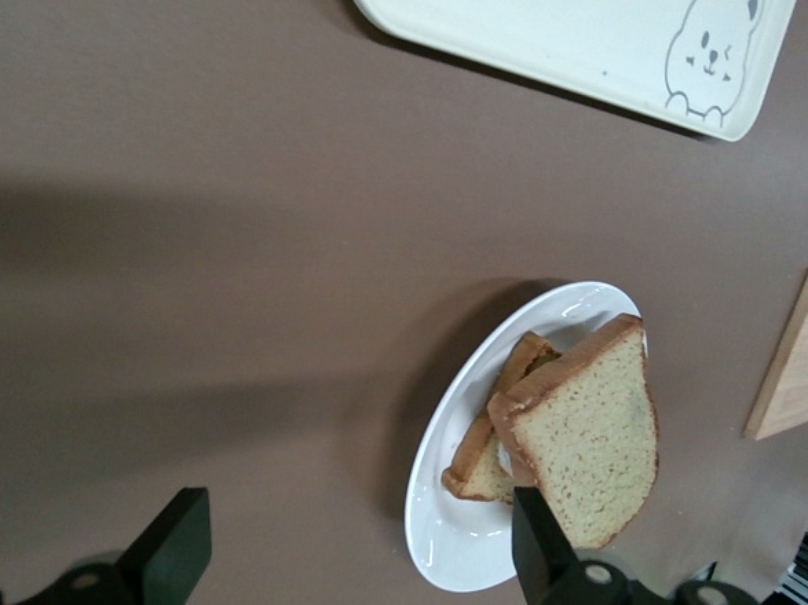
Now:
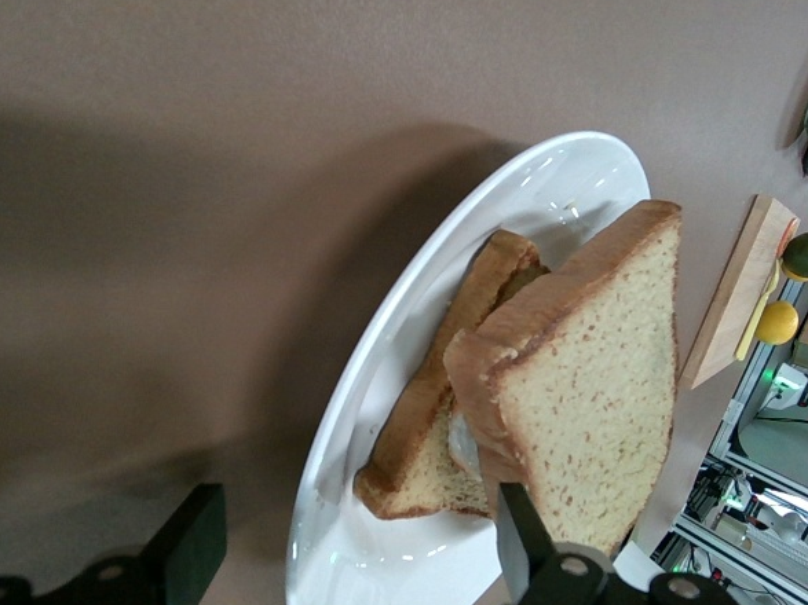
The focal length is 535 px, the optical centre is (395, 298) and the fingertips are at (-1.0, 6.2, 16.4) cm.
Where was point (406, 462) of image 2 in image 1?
[471, 465]
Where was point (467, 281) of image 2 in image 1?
[509, 361]
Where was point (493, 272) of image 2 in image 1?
[523, 357]
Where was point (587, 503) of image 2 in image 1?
[584, 500]
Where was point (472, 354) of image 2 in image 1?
[500, 405]
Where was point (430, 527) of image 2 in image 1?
[489, 512]
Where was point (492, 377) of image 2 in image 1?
[509, 418]
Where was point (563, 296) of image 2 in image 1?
[554, 375]
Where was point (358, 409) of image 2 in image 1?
[442, 434]
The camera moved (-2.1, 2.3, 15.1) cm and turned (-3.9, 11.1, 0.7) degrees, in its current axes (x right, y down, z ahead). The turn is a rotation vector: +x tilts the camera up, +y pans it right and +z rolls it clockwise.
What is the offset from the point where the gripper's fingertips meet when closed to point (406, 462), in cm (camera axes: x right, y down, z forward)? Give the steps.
Match in image 1: (471, 465)
Lens distortion: small
Without the rotation = (471, 465) rotated by (3.9, -11.1, -0.7) degrees = (368, 424)
Disparity in x = 368 - 406 = -38 px
Pixels from centre = 368 - 395 = -27 px
Depth = (focal length · move right - pixels from centre · move ahead) / disparity = (535 · (-2.1) - (-27) · 15.1) / (-38) = (-1123.5 - (-407.7)) / (-38) = -715.8 / (-38) = 18.8 cm
Right of the camera = (x - centre x) · depth / focal length = (406 - 395) · 18.8 / 535 = 0.4 cm
Down from the camera = (y - centre y) · depth / focal length = (462 - 298) · 18.8 / 535 = 5.8 cm
Offset = (right, down, depth) - fingertips = (0.4, 5.8, 18.8) - (-1.0, 6.2, 16.4) = (1.4, -0.4, 2.4) cm
Is that point where the fingertips would close? no
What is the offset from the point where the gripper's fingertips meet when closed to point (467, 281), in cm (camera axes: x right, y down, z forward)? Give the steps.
Match in image 1: (509, 361)
Lens distortion: small
Without the rotation = (509, 361) rotated by (3.9, -11.1, -0.7) degrees = (404, 323)
Disparity in x = 404 - 467 = -63 px
Pixels from centre = 404 - 395 = 9 px
Depth = (focal length · move right - pixels from centre · move ahead) / disparity = (535 · (-2.1) - 9 · 15.1) / (-63) = (-1123.5 - 135.9) / (-63) = -1259.4 / (-63) = 20.0 cm
Right of the camera = (x - centre x) · depth / focal length = (467 - 395) · 20.0 / 535 = 2.7 cm
Down from the camera = (y - centre y) · depth / focal length = (281 - 298) · 20.0 / 535 = -0.6 cm
Offset = (right, down, depth) - fingertips = (2.7, -0.6, 20.0) - (-1.0, 6.2, 16.4) = (3.7, -6.8, 3.6) cm
Is that point where the fingertips would close? no
